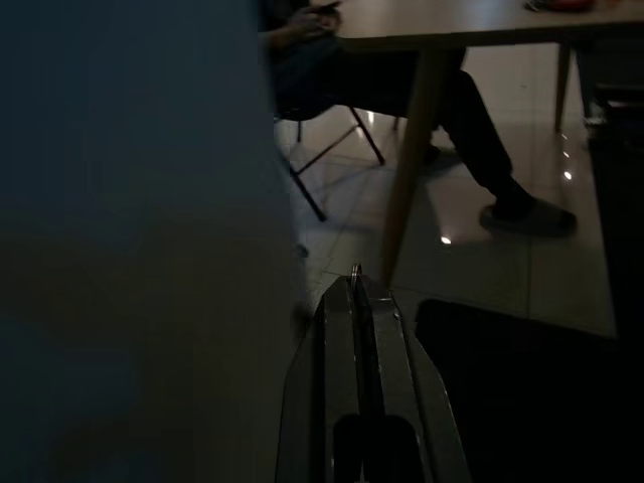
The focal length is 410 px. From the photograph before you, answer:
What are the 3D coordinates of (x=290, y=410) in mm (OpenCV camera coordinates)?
(-6, 29, 69)

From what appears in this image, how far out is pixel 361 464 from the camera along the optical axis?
67 millimetres

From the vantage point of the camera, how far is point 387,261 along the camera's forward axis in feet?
2.839

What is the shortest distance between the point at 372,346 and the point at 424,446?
2.0 centimetres

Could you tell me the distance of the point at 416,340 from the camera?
0.080 metres

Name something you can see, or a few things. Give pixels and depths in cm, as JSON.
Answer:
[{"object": "keys", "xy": [356, 274], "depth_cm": 10.5}]

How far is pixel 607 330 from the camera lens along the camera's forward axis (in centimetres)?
89.2

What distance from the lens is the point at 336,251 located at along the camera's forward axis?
114.8cm

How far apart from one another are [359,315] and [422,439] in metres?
0.030

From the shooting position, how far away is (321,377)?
0.238 feet

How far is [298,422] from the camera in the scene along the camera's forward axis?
6.6 centimetres

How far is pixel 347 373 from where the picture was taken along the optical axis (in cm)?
7.3

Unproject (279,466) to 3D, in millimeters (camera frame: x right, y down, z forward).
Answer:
(-7, 34, 61)

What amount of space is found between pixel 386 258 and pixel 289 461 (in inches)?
32.03
